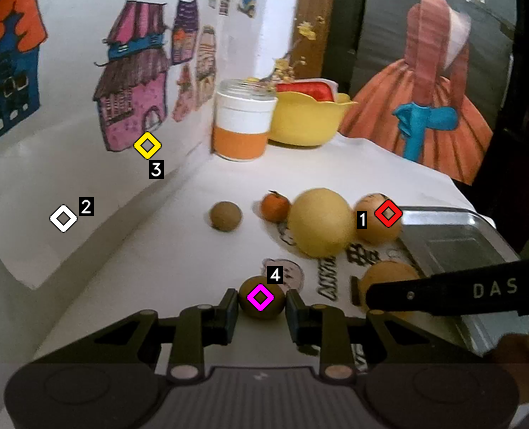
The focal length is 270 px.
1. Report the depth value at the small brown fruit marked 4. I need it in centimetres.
14.5 centimeters
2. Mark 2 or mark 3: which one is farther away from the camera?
mark 3
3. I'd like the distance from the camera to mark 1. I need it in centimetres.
23.2 centimeters
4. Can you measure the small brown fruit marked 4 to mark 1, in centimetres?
15.6 centimeters
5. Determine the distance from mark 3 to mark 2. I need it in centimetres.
9.8 centimeters
